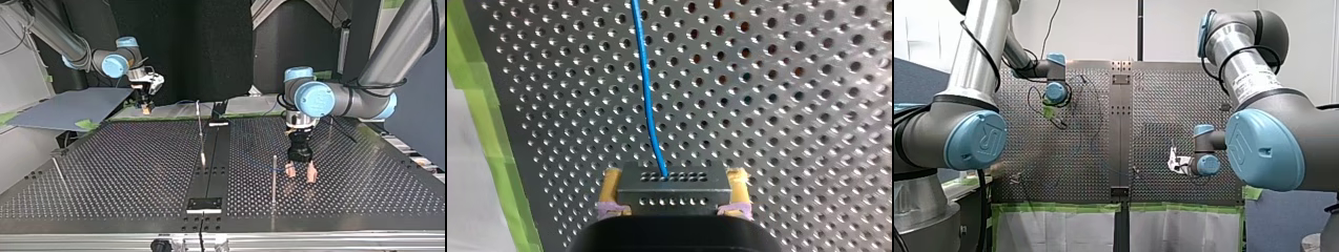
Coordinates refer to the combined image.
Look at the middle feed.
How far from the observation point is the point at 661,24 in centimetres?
26.2

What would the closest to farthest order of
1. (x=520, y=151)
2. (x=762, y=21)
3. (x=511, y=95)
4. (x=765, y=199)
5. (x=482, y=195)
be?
(x=762, y=21), (x=765, y=199), (x=511, y=95), (x=520, y=151), (x=482, y=195)

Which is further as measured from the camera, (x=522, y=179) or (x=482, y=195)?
(x=482, y=195)

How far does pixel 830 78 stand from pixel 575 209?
0.298m

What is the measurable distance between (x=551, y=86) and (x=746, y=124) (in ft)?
0.624

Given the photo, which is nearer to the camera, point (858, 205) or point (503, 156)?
point (858, 205)

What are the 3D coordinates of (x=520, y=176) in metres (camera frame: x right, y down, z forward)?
(-0.174, 0.049, 0.369)

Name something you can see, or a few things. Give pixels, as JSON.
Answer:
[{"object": "connector", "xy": [672, 197]}]

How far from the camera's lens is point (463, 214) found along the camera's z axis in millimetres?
437

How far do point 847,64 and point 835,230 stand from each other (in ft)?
0.515

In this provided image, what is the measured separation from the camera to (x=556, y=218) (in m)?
0.385

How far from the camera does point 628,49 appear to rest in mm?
277

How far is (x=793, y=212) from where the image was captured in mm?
303

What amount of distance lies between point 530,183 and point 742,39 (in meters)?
0.283

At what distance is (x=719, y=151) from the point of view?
29.9cm

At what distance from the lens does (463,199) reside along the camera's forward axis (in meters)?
0.422

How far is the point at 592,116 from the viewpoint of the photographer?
0.313m

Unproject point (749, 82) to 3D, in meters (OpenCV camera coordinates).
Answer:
(0.066, -0.044, 0.264)
